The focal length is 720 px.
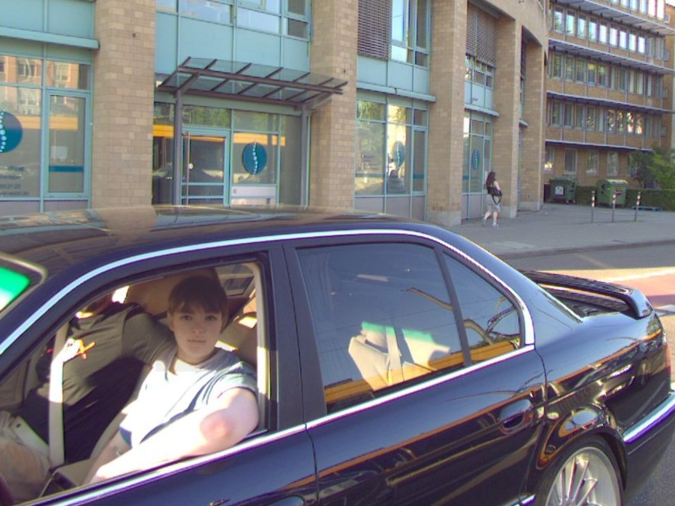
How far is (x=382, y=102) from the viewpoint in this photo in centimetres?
1922

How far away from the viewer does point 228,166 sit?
15.3m

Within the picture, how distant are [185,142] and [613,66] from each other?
47543 mm

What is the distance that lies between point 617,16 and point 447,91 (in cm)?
3834

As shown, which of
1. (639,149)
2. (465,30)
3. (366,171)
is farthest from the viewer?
(639,149)

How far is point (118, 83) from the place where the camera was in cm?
1253

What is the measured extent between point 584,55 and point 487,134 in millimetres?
29472

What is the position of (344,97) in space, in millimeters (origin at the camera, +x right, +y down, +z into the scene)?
(163, -3469, 16565)

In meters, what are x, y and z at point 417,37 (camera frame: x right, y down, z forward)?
(2.28, -5.88, 20.12)

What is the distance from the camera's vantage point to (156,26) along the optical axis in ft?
45.1

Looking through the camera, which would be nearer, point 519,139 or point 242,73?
point 242,73

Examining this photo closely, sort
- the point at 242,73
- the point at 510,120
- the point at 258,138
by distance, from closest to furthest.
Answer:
the point at 242,73
the point at 258,138
the point at 510,120

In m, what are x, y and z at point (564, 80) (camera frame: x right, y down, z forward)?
(15.31, -11.23, 48.50)

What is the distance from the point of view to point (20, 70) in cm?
1478

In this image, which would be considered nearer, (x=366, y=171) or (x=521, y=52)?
(x=366, y=171)

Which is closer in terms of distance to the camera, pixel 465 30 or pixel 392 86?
pixel 392 86

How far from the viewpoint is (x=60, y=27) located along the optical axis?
1247 cm

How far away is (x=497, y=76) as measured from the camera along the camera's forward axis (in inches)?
999

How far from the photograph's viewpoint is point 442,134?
820 inches

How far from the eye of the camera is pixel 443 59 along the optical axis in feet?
67.7

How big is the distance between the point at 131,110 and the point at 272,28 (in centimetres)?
646

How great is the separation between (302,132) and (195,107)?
257 centimetres

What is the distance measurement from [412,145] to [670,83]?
4940 cm
